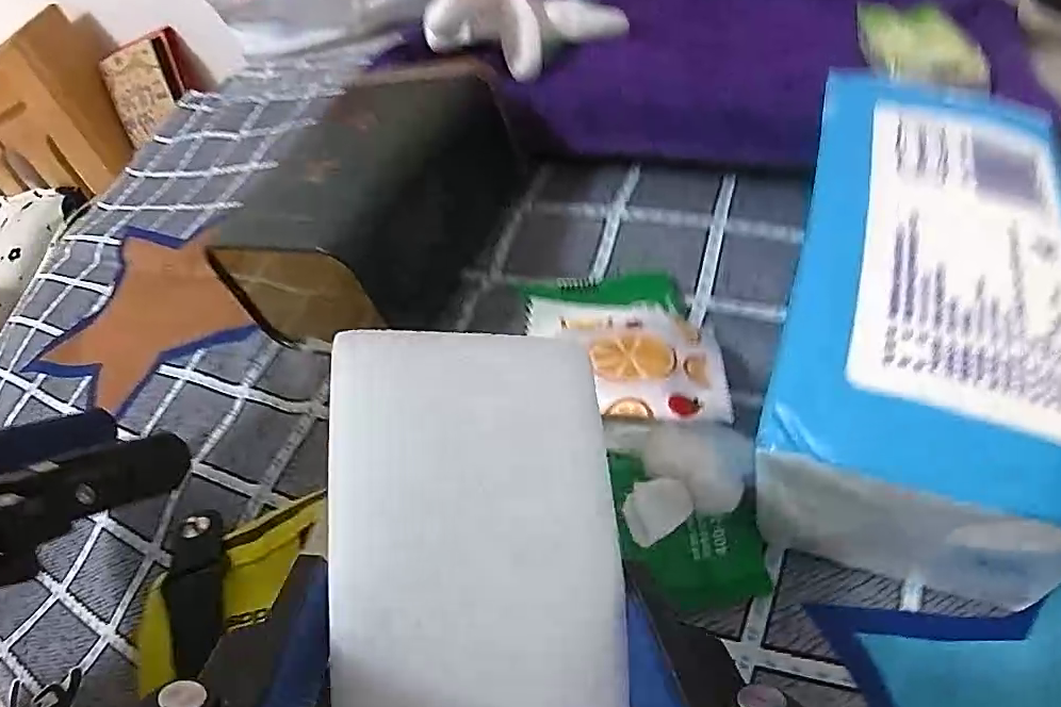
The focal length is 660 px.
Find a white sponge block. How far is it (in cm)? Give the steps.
Location: (476, 568)
Endpoints: (329, 563), (618, 549)
Size in the image = sqrt((618 - 329)^2 + (563 - 549)^2) = 289 px
True size ≈ 4.8 cm
Distance from the camera = focal length * true size / size in the image = 660 * 4.8 / 289 = 11.0 cm
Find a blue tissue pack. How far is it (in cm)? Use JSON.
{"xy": [962, 321], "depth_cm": 12.2}
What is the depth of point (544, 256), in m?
0.26
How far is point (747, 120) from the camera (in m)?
0.22
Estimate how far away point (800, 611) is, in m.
0.15
